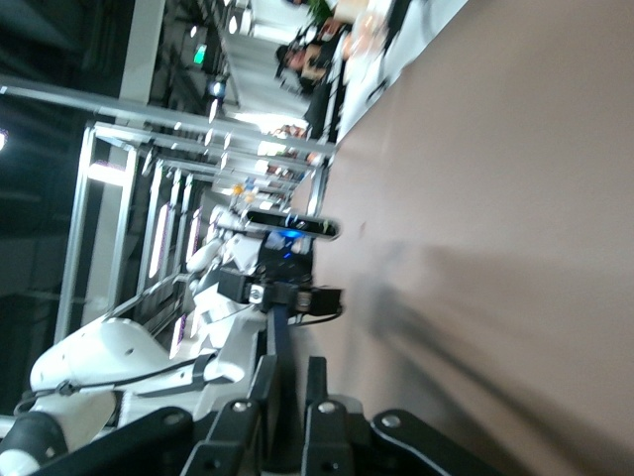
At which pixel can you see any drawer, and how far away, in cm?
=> I can't see the drawer here.
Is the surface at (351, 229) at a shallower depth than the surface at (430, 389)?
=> No
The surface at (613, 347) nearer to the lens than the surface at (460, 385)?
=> Yes
